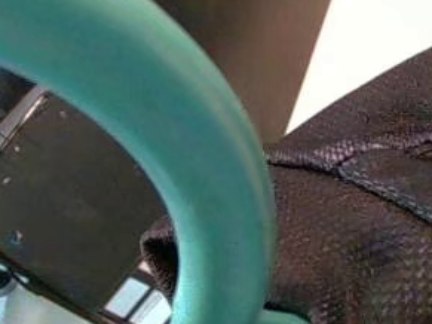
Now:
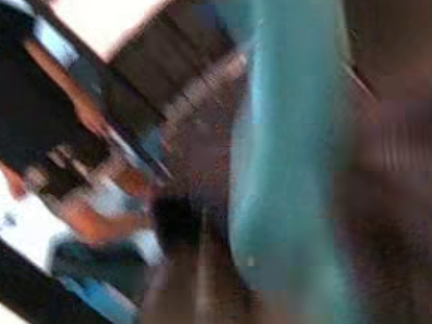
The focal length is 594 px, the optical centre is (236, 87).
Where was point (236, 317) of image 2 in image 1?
on the gripper
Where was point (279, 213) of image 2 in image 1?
moved
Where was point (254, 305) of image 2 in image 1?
on the gripper
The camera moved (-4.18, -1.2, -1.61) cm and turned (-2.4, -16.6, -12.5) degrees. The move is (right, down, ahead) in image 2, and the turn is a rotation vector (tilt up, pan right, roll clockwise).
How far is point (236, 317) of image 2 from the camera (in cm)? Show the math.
Same point in image 1: it moves with the camera, so can't triangulate
Depth by eye ≈ 6.9 cm
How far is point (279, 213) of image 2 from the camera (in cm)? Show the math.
Same point in image 1: it moved, so can't triangulate
Depth by eye ≈ 6.9 cm
